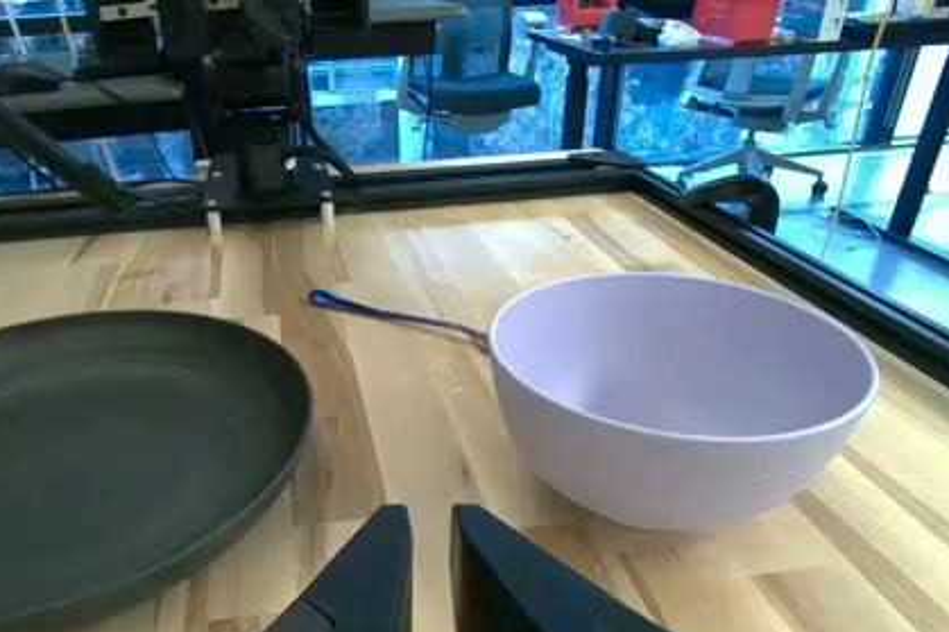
Question: Going by the photo, to move the bowl at 687,386 to where the black plate at 19,483 is, would you go right or left?
Answer: left

Question: Quick check: is the bowl at 687,386 less than 9 inches wide?
Answer: Yes.

Question: To bring the bowl at 687,386 over to the black plate at 19,483, does the robot need to move it down or up in the image?
Answer: down

